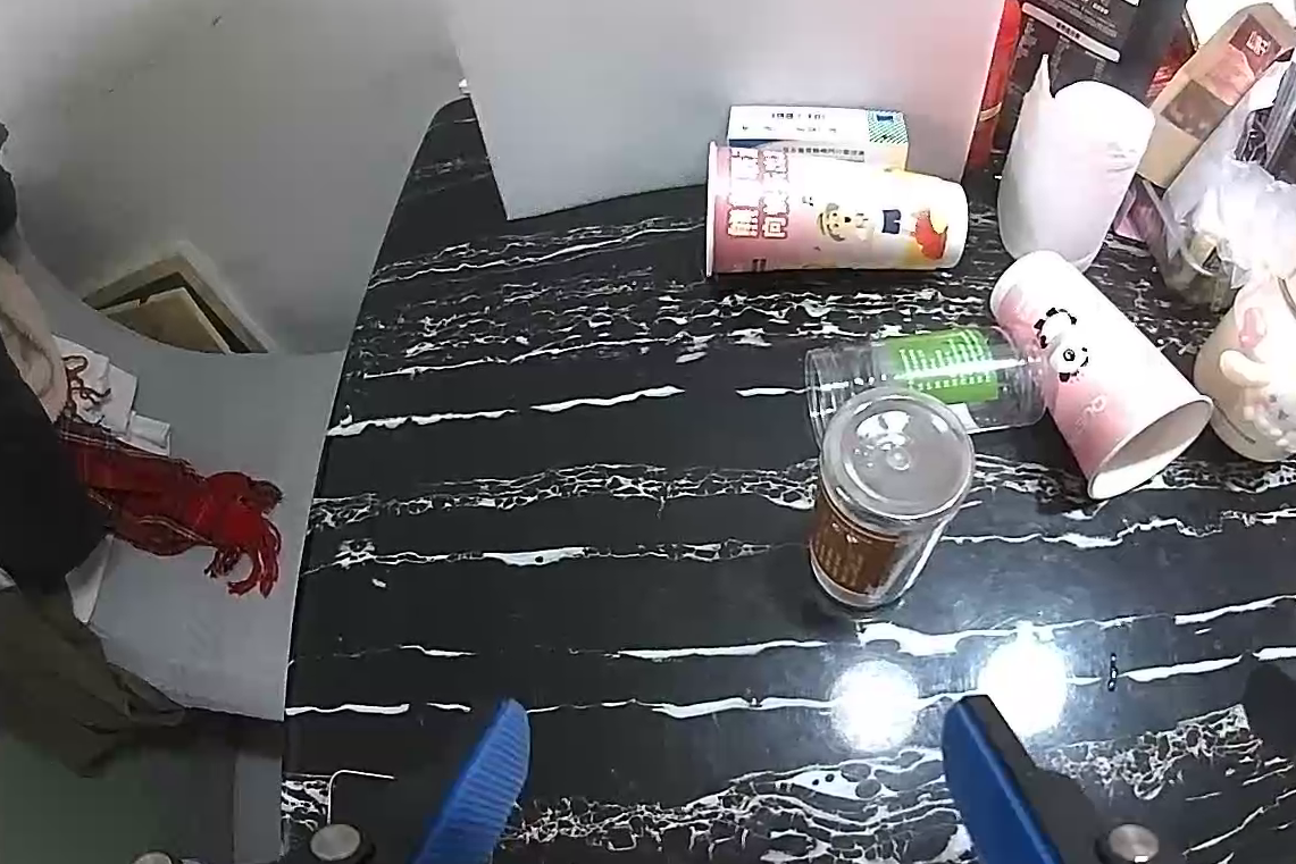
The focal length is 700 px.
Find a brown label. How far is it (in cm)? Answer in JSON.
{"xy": [853, 555], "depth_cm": 29.0}
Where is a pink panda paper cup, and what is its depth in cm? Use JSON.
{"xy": [1125, 412], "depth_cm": 31.6}
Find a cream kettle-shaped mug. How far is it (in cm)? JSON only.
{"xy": [1295, 351], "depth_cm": 29.0}
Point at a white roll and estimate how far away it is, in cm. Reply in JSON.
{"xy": [1075, 156], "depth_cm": 35.1}
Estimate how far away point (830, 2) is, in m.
0.34
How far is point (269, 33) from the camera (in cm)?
45.8
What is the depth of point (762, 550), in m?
0.38
